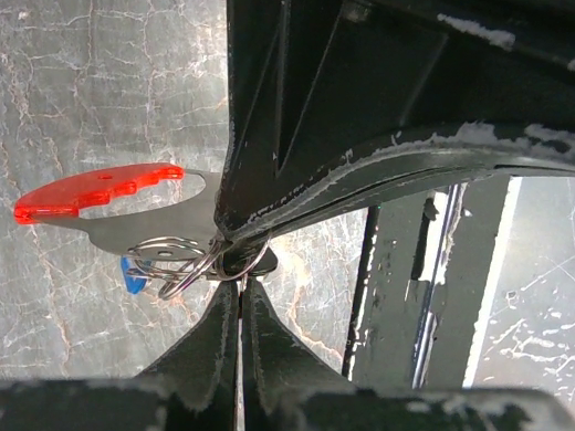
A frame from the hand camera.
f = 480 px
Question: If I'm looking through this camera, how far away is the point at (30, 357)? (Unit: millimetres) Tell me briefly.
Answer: The point at (30, 357) is at a depth of 276 millimetres.

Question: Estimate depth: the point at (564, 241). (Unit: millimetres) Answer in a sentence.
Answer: The point at (564, 241) lies at roughly 430 millimetres from the camera.

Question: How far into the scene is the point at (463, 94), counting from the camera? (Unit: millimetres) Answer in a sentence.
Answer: Seen from the camera, the point at (463, 94) lies at a depth of 70 millimetres.

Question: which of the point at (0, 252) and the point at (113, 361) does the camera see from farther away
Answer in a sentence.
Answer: For the point at (0, 252) versus the point at (113, 361), the deeper object is the point at (113, 361).

